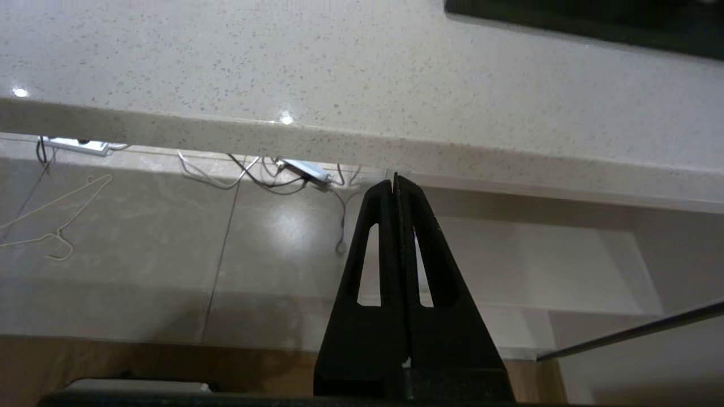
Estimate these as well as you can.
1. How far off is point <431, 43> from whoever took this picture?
29.3 centimeters.
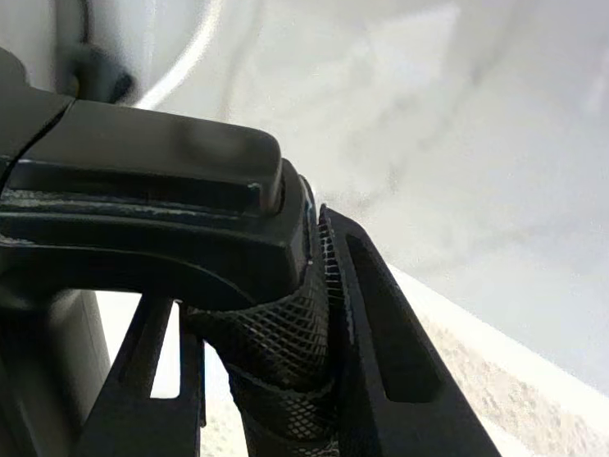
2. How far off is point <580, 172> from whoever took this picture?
26.1 centimeters.
